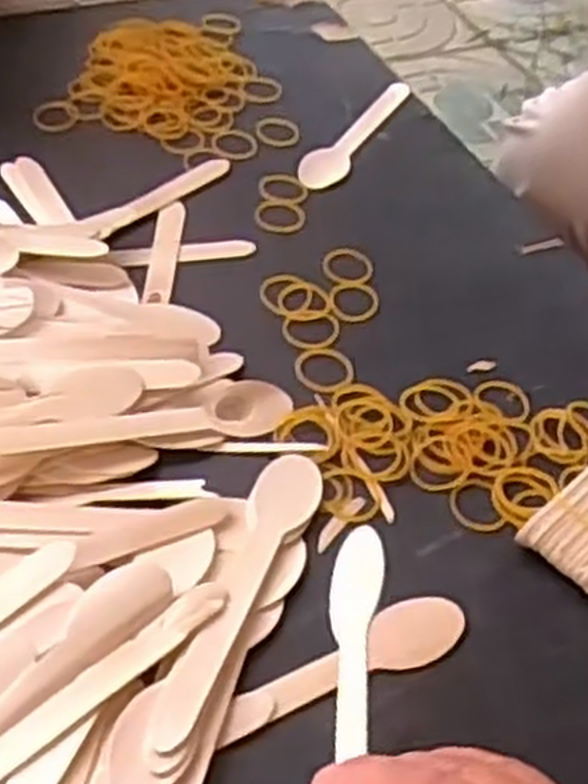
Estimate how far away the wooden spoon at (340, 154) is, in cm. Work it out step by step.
Edges: (300, 183), (411, 91)
Physical span parallel to the image plane ≈ 9.5 cm
Span in the image = √((411 − 300)² + (183 − 91)²) = 144 px
Focal length ≈ 1030 px
Depth = focal length × physical span ÷ span in the image = 1030 × 9.5 ÷ 144 = 68.0 cm
